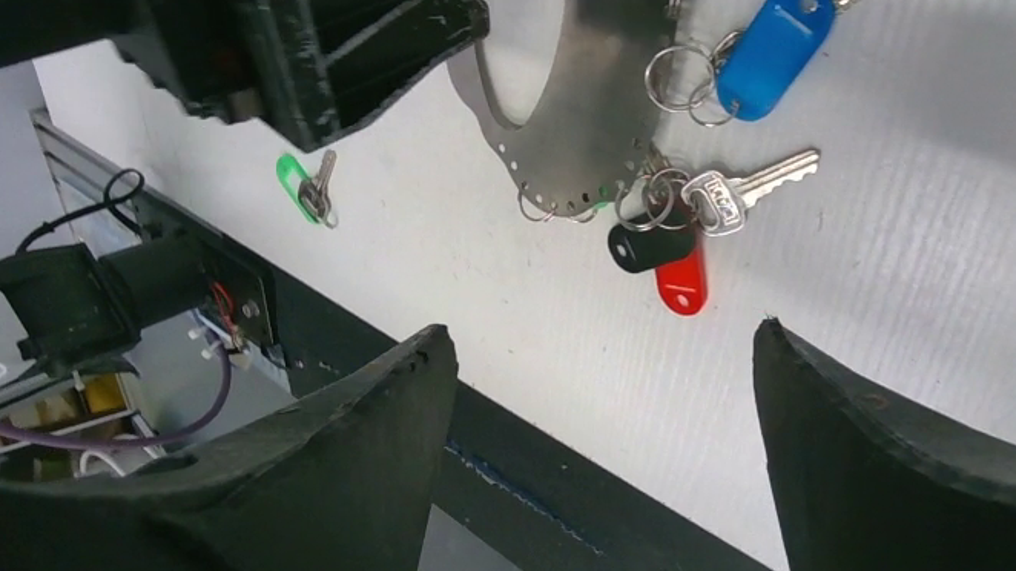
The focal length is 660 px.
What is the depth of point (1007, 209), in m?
0.19
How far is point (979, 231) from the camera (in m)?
0.20
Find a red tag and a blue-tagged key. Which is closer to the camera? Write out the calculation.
Red tag: at (682, 275), depth ≈ 26.0 cm
Blue-tagged key: at (791, 26), depth ≈ 19.9 cm
Depths: 19.9 < 26.0
Closer: blue-tagged key
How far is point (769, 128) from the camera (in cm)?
22.2
